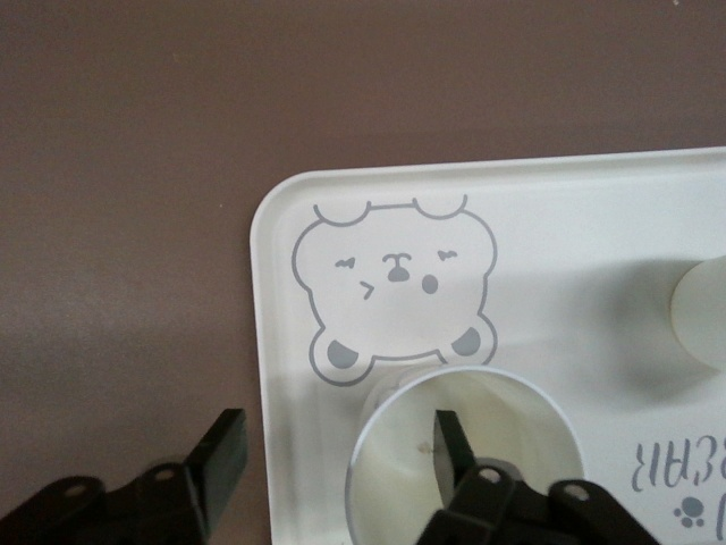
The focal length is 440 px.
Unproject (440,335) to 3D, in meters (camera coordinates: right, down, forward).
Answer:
(0.037, 0.029, 0.218)

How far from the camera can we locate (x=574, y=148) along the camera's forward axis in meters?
0.235

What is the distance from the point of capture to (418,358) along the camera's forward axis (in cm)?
21.7

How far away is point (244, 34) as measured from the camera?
0.228 m

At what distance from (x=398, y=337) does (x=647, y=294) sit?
133 millimetres

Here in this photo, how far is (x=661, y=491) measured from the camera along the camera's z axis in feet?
0.727

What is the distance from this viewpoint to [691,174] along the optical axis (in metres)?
0.234

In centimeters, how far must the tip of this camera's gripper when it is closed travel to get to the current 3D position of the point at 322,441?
5.0

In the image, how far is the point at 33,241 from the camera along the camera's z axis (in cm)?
21.2

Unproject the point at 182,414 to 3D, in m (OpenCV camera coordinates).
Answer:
(-0.089, 0.066, 0.211)

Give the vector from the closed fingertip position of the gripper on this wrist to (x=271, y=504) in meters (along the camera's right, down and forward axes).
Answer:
(-0.034, 0.043, 0.039)

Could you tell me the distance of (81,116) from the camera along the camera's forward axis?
21.9 centimetres

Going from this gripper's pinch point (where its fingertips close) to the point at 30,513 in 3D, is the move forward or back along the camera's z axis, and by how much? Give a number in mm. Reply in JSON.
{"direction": "back", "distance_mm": 67}

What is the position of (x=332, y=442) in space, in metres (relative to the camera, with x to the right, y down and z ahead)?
(-0.016, 0.079, 0.210)

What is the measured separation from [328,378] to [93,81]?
0.625ft

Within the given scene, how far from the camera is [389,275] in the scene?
21.8 cm

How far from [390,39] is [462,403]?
190mm

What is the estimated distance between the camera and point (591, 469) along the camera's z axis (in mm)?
219

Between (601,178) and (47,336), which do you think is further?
(601,178)

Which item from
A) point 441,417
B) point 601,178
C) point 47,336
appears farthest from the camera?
point 601,178

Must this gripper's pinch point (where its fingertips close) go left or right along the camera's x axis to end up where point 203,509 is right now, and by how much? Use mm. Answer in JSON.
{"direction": "left", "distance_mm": 35}

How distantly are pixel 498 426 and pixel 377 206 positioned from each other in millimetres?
119

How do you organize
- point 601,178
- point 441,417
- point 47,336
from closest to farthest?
point 441,417
point 47,336
point 601,178

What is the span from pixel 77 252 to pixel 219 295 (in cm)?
7.2

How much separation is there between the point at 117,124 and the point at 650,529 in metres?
0.337

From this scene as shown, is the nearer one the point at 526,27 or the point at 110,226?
the point at 110,226
